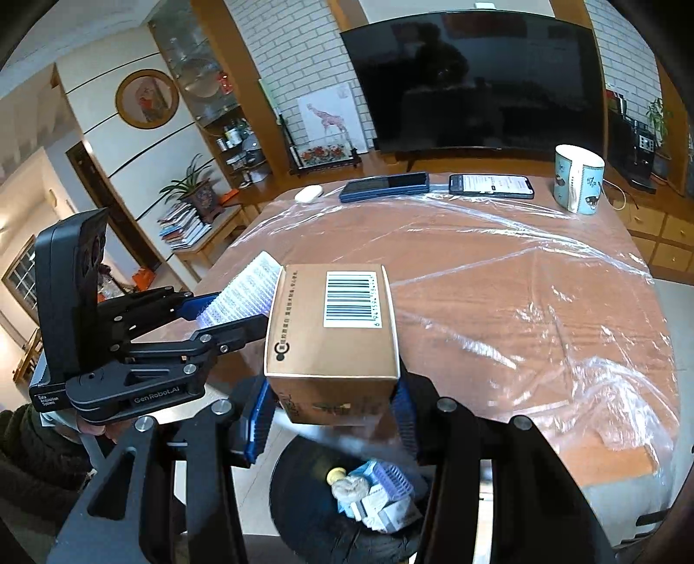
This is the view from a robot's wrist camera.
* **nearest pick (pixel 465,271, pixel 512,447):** Pixel 512,447
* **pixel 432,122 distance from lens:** 102 centimeters
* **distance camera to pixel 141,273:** 259 centimeters
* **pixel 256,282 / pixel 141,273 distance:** 331 centimeters
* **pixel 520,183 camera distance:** 32 centimeters
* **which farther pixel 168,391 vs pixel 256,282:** Pixel 256,282
